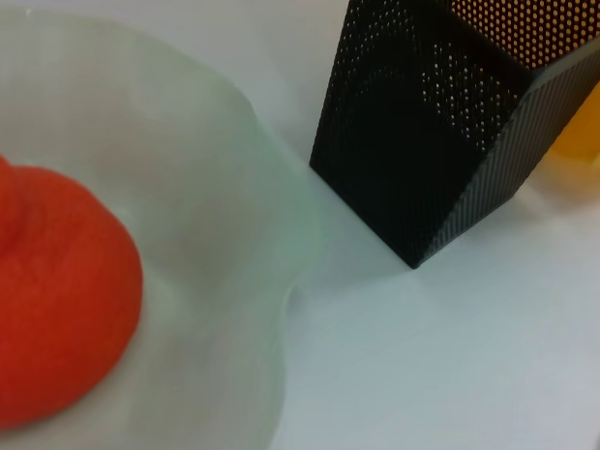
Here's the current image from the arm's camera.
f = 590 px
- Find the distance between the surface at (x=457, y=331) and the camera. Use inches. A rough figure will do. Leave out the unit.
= 10
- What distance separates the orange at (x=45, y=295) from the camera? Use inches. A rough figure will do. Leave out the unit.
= 7
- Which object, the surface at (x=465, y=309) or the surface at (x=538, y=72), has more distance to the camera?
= surface at (x=465, y=309)
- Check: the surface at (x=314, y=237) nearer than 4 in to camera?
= No.
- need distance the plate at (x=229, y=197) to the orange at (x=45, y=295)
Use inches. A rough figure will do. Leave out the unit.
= 3
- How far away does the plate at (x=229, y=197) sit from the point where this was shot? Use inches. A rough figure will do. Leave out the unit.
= 9
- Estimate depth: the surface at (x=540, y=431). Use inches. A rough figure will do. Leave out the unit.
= 9
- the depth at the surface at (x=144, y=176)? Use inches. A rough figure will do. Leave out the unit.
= 10
